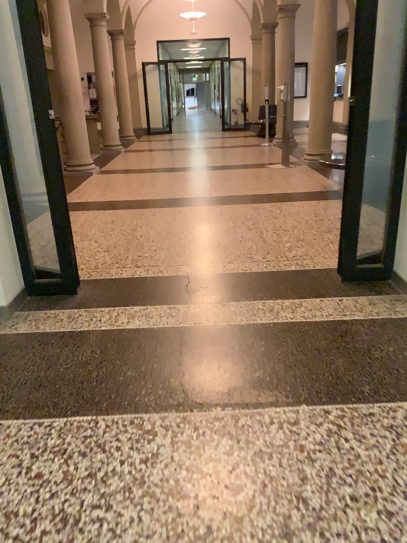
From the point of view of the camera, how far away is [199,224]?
4.51 meters

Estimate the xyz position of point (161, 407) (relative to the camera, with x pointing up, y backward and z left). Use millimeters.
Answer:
(-602, -1920, 176)

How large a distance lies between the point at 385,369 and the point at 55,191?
2126 millimetres

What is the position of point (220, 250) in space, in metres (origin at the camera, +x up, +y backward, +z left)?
(0.13, -3.79, -0.15)

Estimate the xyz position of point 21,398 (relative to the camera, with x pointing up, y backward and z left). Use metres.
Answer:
(-0.59, -2.01, 0.81)

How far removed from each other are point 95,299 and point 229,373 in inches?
48.0

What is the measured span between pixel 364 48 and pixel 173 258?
6.44ft

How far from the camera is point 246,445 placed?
170cm

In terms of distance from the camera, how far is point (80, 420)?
1856mm

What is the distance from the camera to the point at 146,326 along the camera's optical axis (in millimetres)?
2611

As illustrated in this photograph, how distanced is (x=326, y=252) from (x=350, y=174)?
911 millimetres

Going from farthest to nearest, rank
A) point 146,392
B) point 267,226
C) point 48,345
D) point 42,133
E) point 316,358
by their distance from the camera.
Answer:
point 267,226, point 42,133, point 48,345, point 316,358, point 146,392

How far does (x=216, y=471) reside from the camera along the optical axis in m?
1.59

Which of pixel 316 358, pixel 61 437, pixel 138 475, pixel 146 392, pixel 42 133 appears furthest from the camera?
pixel 42 133

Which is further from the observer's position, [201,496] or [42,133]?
[42,133]

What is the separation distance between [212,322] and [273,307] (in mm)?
408

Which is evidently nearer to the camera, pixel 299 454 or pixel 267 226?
pixel 299 454

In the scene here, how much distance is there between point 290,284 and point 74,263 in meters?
1.53

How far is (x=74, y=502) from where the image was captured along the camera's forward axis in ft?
4.87

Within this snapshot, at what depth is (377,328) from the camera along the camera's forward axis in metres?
2.47

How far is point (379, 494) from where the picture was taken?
58.2 inches

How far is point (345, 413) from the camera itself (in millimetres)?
1825
